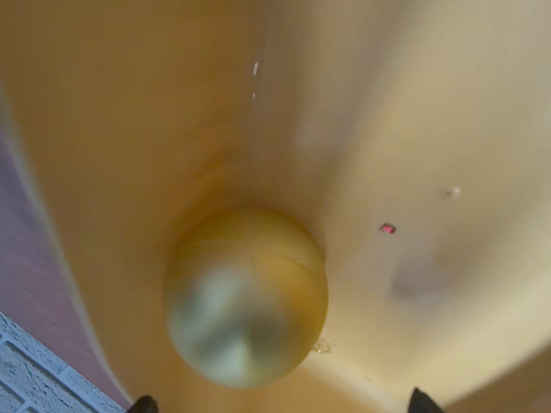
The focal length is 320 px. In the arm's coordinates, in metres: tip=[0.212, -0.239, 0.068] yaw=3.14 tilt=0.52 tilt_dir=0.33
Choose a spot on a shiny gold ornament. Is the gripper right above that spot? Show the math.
Shiny gold ornament: pixel (246, 281)
Going straight down, the gripper lands at: (318, 337)
Error right in the picture ≈ -0.023 m
Error up in the picture ≈ 0.022 m
Picture right, in the arm's axes = (cos(yaw), sin(yaw)) = (cos(3.14), sin(3.14)) = (-1.000, 0.002)
Picture up, in the arm's axes = (-sin(yaw), cos(yaw)) = (-0.002, -1.000)
Move = error right × picture right + error up × picture up = -0.023 × (-1.000, 0.002) + 0.022 × (-0.002, -1.000) = (0.023, -0.022) m
Goal = tip + move = (0.212, -0.239) + (0.023, -0.022) = (0.235, -0.261) m
Distance to move = √(0.023² + (-0.022)²) = 0.032 m
Lined up (within 0.02 m)? 0.032 ≥ 0.02, so no
